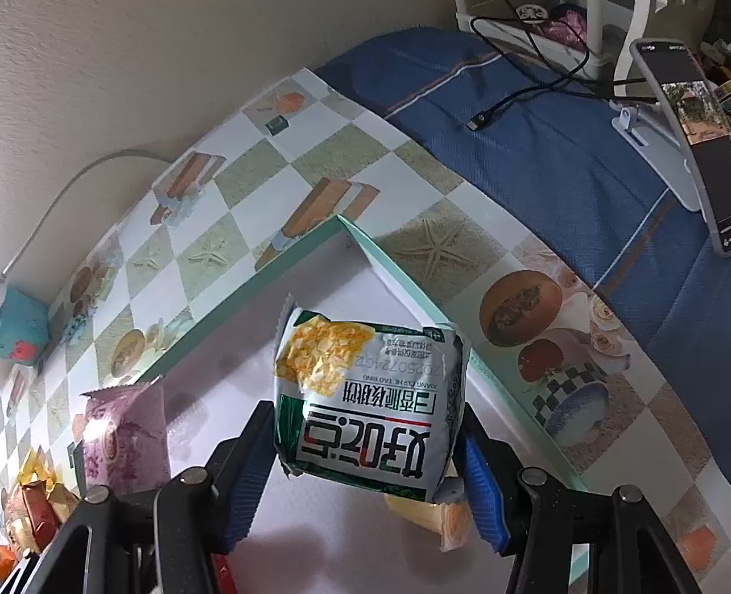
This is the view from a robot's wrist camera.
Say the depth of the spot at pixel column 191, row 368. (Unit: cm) ~21.7 cm.
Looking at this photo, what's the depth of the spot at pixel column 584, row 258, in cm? ~18.4 cm.
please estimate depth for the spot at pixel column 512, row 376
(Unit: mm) ~170 mm.
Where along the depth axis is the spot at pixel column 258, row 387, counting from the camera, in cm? ~20.6 cm.
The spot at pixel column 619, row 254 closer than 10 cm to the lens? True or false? False.
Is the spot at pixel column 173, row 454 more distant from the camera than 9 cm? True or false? True.
